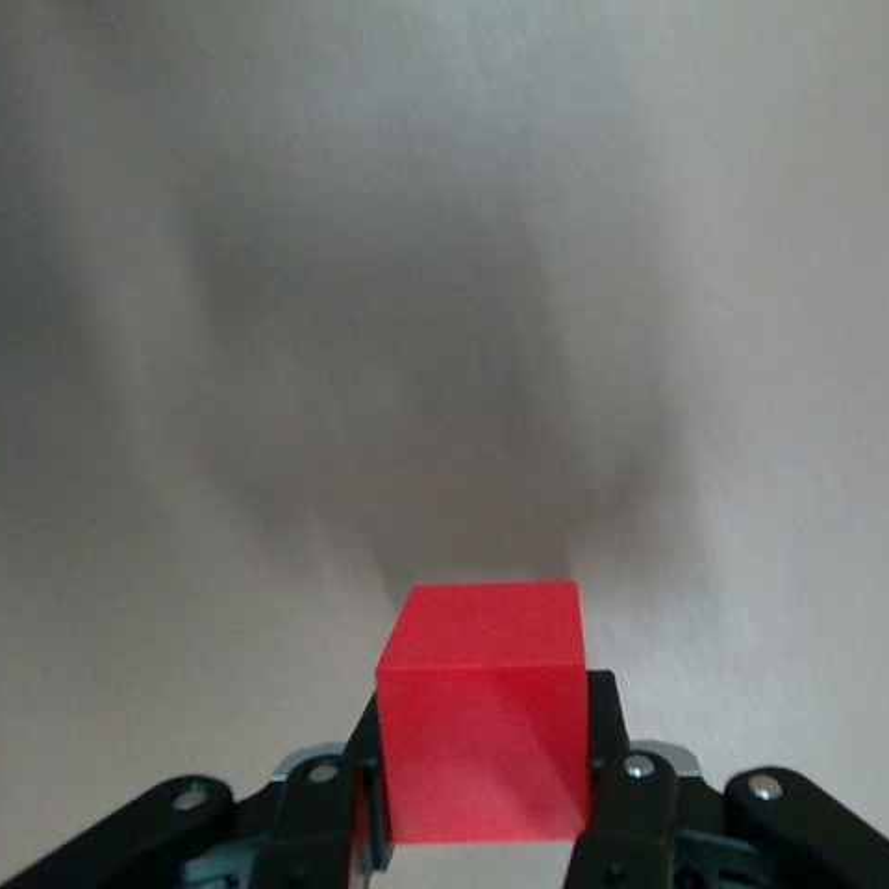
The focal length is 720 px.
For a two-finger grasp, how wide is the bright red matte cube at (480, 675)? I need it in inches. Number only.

1.4

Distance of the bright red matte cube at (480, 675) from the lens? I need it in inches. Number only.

4.6

